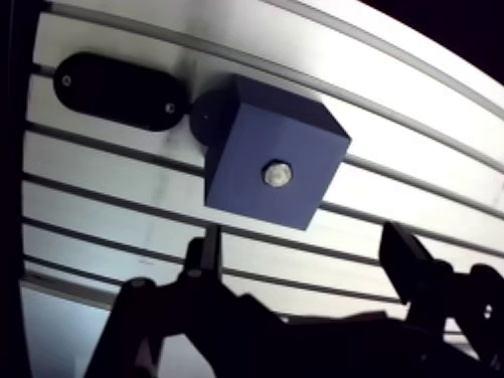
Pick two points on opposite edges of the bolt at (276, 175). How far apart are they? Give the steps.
Physical span ≈ 1.7 cm
Opposite edges: (264, 175), (291, 175)
Span in pixels = 291 − 264 = 27 px
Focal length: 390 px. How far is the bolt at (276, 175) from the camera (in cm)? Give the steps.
Distance from the camera = focal length × physical span / span in pixels = 390 × 1.7 / 27 = 24.6 cm
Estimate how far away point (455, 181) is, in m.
0.337
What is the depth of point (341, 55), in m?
0.272
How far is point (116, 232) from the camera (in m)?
0.347
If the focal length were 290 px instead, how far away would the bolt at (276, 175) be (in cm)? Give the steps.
Distance from the camera = focal length × physical span / span in pixels = 290 × 1.7 / 27 = 18.3 cm
